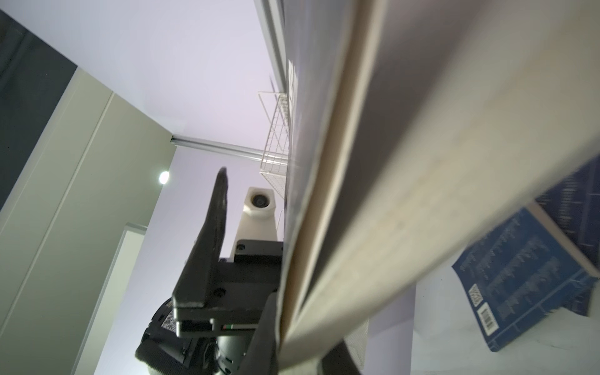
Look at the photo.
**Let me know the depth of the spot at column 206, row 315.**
13.0cm

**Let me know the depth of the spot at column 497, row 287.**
30.3cm

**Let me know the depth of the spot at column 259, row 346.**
6.1cm

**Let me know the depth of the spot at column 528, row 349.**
26.6cm

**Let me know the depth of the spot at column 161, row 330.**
19.6cm

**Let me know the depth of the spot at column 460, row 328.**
39.0cm

